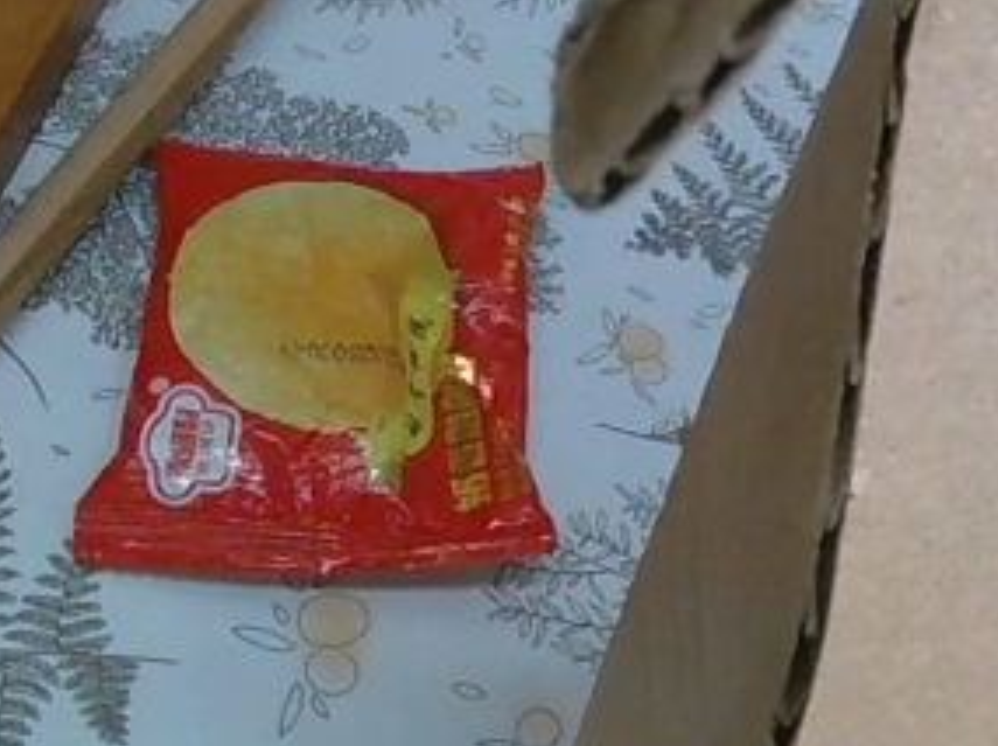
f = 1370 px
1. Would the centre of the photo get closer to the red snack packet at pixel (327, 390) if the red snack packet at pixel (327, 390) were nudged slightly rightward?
yes
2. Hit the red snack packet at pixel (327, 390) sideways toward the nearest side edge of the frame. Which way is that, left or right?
left
